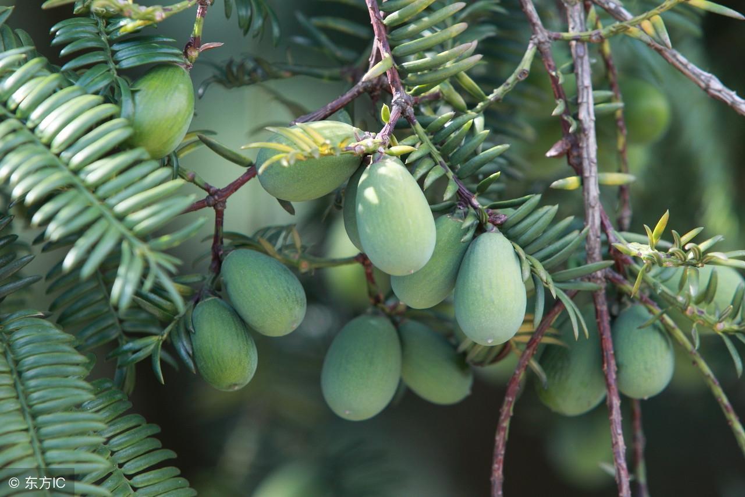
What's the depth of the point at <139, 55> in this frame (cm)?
25.0 centimeters
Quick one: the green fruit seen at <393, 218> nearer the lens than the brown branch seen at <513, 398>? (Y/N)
Y
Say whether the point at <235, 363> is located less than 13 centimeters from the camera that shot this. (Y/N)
N
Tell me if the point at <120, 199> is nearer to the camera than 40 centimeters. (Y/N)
Y
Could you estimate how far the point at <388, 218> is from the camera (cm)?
23.4 centimeters
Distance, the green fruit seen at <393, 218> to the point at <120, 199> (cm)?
6.0 centimeters
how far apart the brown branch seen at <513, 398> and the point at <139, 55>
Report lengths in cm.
12.9 centimeters
